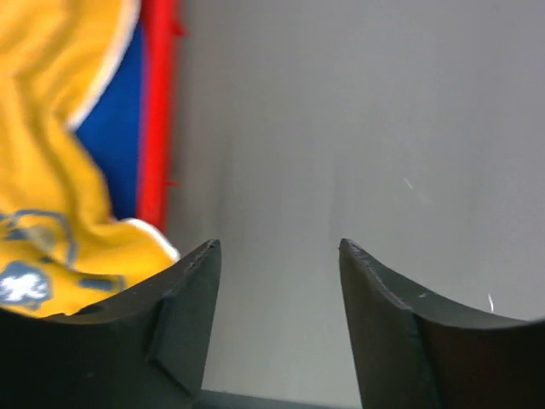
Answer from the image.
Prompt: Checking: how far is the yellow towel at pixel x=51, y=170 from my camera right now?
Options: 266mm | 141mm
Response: 266mm

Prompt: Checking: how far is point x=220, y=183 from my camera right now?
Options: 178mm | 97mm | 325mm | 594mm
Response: 325mm

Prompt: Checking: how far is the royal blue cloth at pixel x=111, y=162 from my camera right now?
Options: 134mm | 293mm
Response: 293mm

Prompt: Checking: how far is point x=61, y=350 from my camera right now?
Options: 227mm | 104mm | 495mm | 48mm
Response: 48mm

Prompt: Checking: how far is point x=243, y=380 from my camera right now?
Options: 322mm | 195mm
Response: 322mm

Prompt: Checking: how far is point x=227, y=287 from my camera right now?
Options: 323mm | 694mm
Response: 323mm

